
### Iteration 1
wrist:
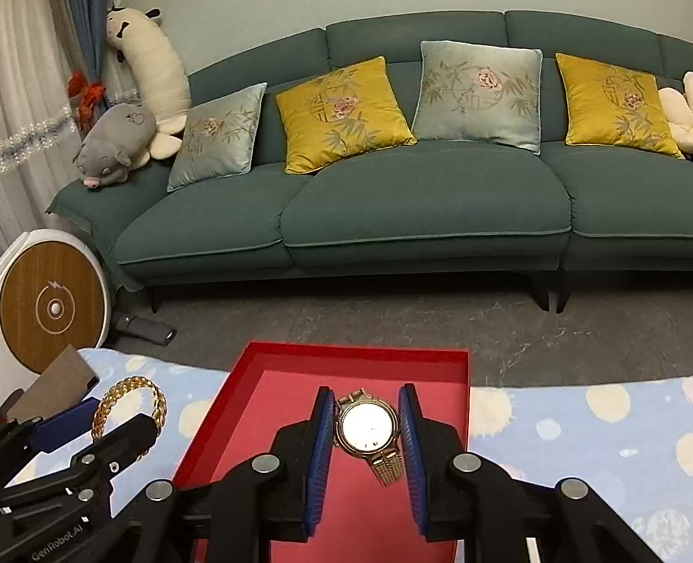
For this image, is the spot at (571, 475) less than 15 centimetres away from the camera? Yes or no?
No.

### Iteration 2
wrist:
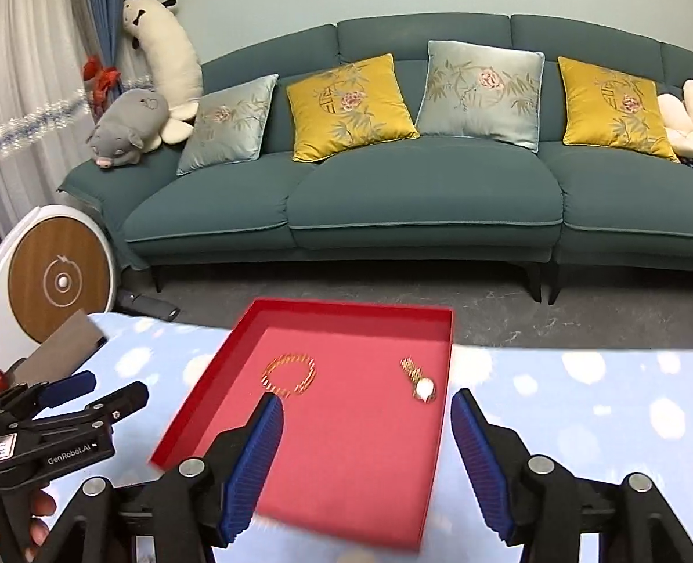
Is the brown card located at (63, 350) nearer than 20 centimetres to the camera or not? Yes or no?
No.
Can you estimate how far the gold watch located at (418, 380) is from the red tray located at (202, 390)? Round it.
Approximately 22 centimetres.
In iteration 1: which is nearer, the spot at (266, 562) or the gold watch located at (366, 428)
The spot at (266, 562).
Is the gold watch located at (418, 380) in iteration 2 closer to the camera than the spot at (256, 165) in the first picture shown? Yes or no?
Yes.
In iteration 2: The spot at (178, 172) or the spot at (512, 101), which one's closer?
The spot at (512, 101).
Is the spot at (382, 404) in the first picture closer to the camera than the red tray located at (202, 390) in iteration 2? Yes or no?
Yes.
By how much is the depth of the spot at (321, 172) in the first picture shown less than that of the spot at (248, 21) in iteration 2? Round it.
28 centimetres.
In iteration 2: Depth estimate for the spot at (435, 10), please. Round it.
Approximately 112 centimetres.
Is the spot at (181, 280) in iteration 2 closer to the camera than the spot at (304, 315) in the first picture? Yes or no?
No.
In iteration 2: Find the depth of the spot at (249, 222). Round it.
Approximately 96 centimetres.
